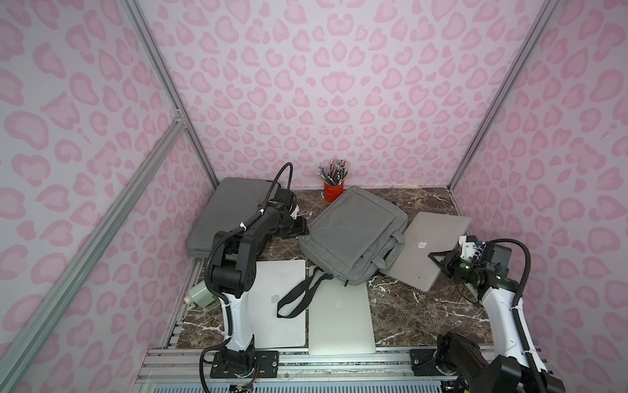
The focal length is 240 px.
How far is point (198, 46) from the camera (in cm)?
79.8
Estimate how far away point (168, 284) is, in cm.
88.1
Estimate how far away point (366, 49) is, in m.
0.82
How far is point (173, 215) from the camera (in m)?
0.93
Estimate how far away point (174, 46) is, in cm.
79.4
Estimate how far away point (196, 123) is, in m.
1.00
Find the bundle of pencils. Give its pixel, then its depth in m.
(334, 175), 1.113 m
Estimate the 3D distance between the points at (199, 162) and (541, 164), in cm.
129.0
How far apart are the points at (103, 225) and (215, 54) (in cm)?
62.2
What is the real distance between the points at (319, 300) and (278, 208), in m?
0.38
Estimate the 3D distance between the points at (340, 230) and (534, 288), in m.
0.67
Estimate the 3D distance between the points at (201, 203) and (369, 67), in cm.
90.1
